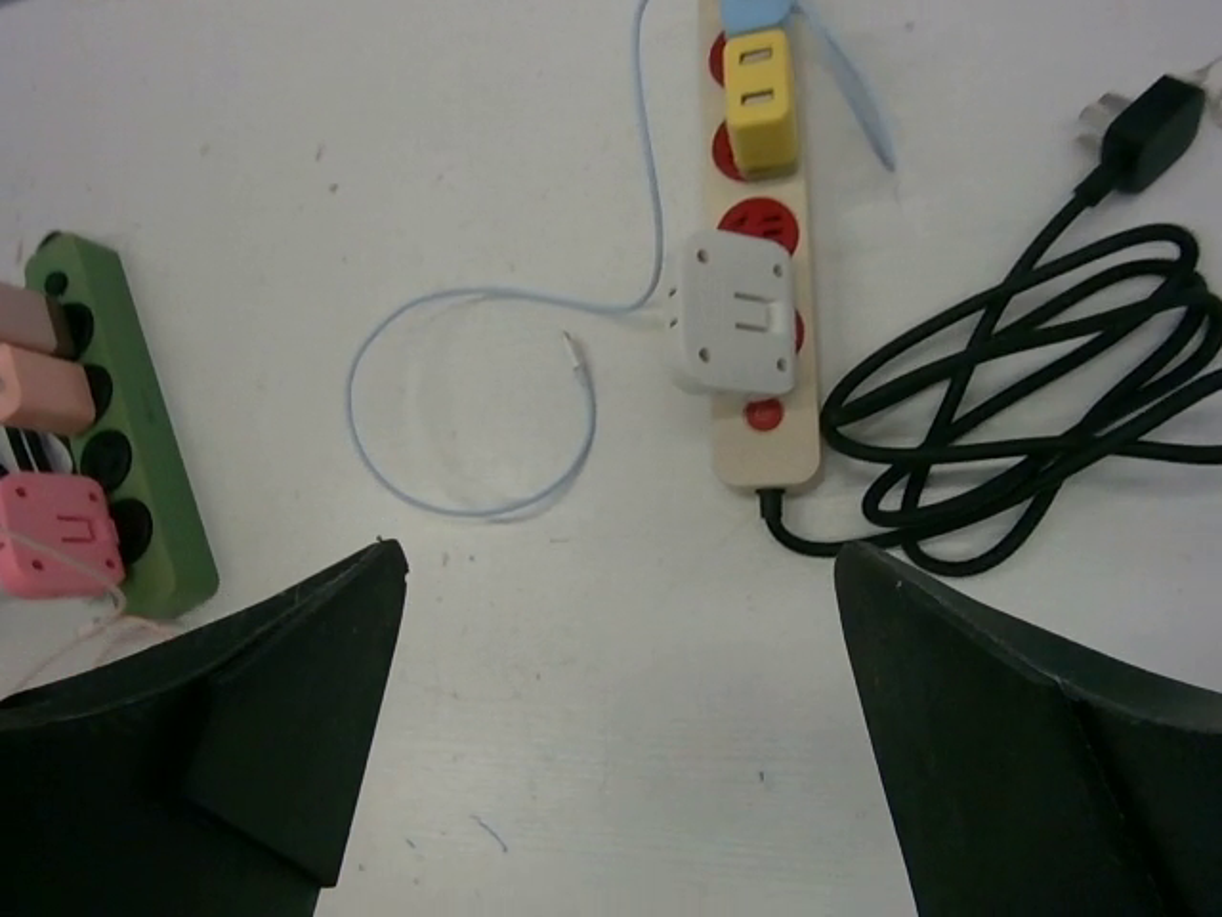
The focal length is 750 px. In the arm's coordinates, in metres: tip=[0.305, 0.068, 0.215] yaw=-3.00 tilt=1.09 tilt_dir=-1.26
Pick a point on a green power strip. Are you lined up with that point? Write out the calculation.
Green power strip: at (128, 453)
Spot straight below the gripper: (758, 590)
Error right in the picture: about -0.344 m
Error up in the picture: about 0.075 m
Picture right, in the arm's axes = (cos(yaw), sin(yaw)) = (cos(-3.00), sin(-3.00)) = (-0.990, -0.141)
Picture up, in the arm's axes = (-sin(yaw), cos(yaw)) = (0.141, -0.990)
Move = error right * picture right + error up * picture up = -0.344 * (-0.990, -0.141) + 0.075 * (0.141, -0.990) = (0.351, -0.026) m
Target = tip + move = (0.305, 0.068) + (0.351, -0.026) = (0.656, 0.042) m
Length of the move = sqrt(0.351^2 + (-0.026)^2) = 0.352 m
Lined up (within 0.02 m)? 0.352 >= 0.02, so no
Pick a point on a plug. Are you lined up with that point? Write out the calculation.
Plug: at (1142, 134)
Spot straight below the gripper: (758, 590)
Error right in the picture: about 0.159 m
Error up in the picture: about 0.172 m
Picture right, in the arm's axes = (cos(yaw), sin(yaw)) = (cos(-3.00), sin(-3.00)) = (-0.990, -0.141)
Picture up, in the arm's axes = (-sin(yaw), cos(yaw)) = (0.141, -0.990)
Move = error right * picture right + error up * picture up = 0.159 * (-0.990, -0.141) + 0.172 * (0.141, -0.990) = (-0.133, -0.193) m
Target = tip + move = (0.305, 0.068) + (-0.133, -0.193) = (0.172, -0.125) m
Length of the move = sqrt((-0.133)^2 + (-0.193)^2) = 0.234 m
Lined up (within 0.02 m)? 0.234 >= 0.02, so no
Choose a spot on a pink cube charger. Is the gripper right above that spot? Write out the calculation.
Pink cube charger: at (58, 511)
Spot straight below the gripper: (758, 590)
Error right in the picture: about -0.346 m
Error up in the picture: about 0.039 m
Picture right, in the arm's axes = (cos(yaw), sin(yaw)) = (cos(-3.00), sin(-3.00)) = (-0.990, -0.141)
Picture up, in the arm's axes = (-sin(yaw), cos(yaw)) = (0.141, -0.990)
Move = error right * picture right + error up * picture up = -0.346 * (-0.990, -0.141) + 0.039 * (0.141, -0.990) = (0.348, 0.010) m
Target = tip + move = (0.305, 0.068) + (0.348, 0.010) = (0.653, 0.078) m
Length of the move = sqrt(0.348^2 + 0.010^2) = 0.348 m
Lined up (within 0.02 m)? 0.348 >= 0.02, so no
